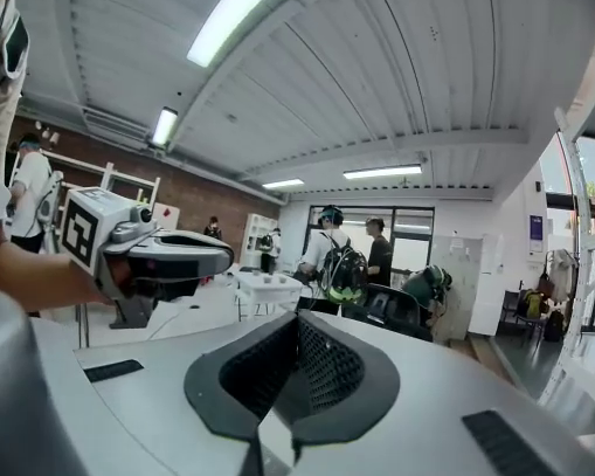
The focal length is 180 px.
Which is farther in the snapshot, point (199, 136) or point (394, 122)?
point (199, 136)

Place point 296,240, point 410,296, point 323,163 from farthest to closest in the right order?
1. point 296,240
2. point 323,163
3. point 410,296

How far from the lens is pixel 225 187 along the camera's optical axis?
478.8cm

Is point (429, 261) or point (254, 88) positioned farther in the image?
point (429, 261)

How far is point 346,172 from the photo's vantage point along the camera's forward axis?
108.63 inches

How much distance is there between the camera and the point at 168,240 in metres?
0.185

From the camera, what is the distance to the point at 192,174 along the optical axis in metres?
4.118

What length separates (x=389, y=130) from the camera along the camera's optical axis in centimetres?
187.2

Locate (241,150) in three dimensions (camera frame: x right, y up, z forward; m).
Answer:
(-1.182, 1.833, 3.362)

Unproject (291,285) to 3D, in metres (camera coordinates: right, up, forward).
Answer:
(-0.070, -0.588, 2.136)

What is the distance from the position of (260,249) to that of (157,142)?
12.691 feet

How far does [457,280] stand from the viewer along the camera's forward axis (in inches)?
97.23

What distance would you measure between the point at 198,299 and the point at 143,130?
11.202 ft

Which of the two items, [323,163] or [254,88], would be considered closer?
[254,88]

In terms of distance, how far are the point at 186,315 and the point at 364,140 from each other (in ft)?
12.070

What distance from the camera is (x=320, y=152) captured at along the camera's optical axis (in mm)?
2857

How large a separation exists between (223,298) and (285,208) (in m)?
3.519

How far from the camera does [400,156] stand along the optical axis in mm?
2465

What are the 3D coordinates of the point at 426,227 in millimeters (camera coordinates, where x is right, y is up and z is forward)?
(2920, 206, 3510)

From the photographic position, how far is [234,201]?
197.74 inches

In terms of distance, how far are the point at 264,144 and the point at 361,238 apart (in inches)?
129.36

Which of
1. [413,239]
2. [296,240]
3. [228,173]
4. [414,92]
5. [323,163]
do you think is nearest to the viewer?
[414,92]

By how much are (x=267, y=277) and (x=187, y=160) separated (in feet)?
11.941
